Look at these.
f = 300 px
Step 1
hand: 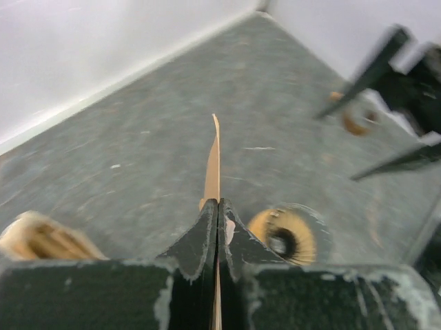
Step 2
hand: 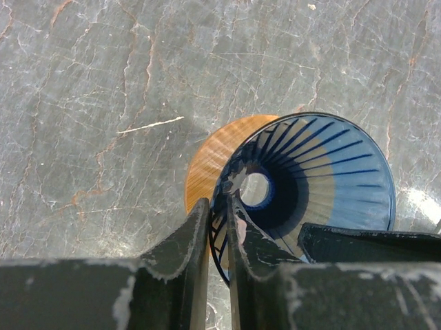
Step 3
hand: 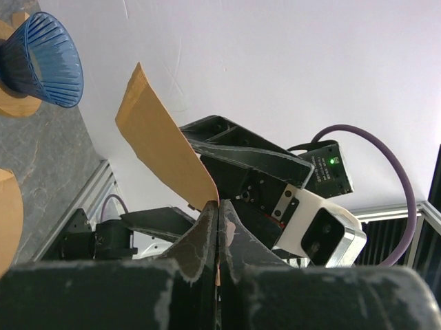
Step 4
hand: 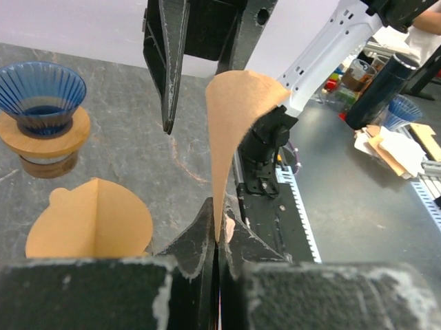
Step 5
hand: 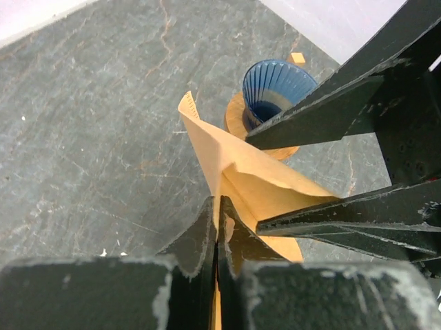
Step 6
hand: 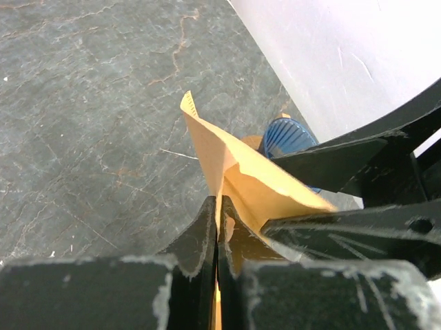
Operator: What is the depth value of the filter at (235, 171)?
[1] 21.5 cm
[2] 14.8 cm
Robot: 2
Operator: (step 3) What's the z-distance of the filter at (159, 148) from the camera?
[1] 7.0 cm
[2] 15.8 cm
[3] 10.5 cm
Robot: 2
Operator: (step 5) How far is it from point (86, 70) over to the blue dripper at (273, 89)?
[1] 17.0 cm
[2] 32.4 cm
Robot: 2
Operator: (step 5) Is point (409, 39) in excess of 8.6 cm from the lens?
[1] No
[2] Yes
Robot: 2
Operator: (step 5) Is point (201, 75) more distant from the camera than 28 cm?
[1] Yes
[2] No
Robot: 1
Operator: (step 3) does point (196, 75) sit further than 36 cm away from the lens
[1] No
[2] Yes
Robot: 2
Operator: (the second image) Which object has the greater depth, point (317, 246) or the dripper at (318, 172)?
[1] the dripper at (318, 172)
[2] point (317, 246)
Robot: 1
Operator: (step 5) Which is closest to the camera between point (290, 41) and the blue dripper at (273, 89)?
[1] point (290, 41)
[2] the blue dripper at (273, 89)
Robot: 2
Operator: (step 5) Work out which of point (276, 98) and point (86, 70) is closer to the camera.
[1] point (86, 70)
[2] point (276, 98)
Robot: 2
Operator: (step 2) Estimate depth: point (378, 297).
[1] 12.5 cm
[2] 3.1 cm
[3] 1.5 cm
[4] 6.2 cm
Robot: 2
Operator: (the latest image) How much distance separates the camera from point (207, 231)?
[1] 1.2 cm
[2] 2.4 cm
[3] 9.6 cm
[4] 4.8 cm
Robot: 3
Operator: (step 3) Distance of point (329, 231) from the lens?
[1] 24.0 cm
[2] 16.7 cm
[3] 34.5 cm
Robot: 1
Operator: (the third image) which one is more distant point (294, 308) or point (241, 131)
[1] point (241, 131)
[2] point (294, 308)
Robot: 1
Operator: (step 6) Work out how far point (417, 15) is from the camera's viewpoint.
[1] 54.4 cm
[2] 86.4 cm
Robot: 1
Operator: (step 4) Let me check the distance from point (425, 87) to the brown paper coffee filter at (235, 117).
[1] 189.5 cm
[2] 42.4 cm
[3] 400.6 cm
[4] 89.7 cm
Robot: 3
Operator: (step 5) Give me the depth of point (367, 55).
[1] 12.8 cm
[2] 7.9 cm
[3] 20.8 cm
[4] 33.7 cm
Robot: 1
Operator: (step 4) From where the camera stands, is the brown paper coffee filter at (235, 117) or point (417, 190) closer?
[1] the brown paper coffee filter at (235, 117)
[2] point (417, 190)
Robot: 1
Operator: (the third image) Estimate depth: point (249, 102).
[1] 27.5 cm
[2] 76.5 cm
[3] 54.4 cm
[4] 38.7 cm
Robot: 2
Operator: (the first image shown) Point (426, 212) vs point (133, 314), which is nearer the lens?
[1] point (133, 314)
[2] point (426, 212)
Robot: 1
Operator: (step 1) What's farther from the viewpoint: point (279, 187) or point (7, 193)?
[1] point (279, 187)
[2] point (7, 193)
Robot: 1
